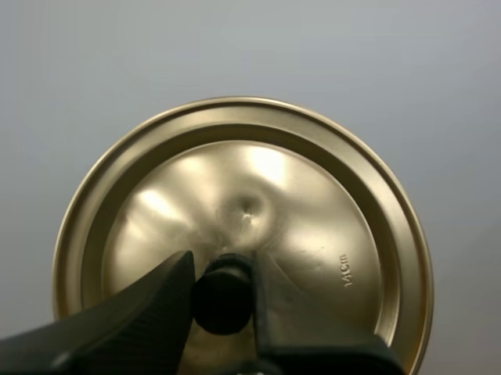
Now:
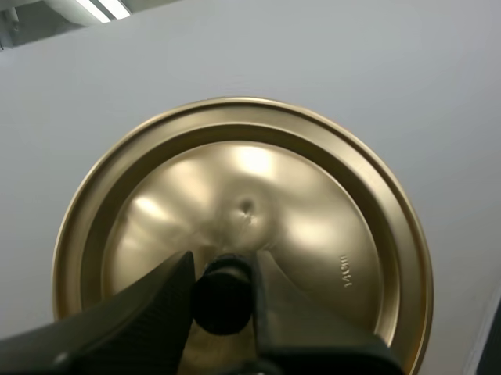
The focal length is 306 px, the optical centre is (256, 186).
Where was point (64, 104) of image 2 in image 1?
out of view
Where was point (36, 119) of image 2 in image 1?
out of view
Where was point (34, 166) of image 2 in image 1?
out of view
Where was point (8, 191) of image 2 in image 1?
out of view
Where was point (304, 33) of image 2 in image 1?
out of view
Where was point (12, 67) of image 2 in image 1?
out of view
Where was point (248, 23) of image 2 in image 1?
out of view
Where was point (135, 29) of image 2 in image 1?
out of view
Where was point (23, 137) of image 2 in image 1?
out of view
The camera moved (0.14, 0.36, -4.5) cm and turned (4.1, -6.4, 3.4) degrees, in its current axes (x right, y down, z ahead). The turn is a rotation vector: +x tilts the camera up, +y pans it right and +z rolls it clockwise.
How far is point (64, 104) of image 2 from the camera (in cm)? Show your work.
Match in image 1: out of view, so can't triangulate
Estimated depth ≈ 37.6 cm
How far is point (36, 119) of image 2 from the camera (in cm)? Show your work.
Match in image 1: out of view, so can't triangulate
Estimated depth ≈ 37.7 cm
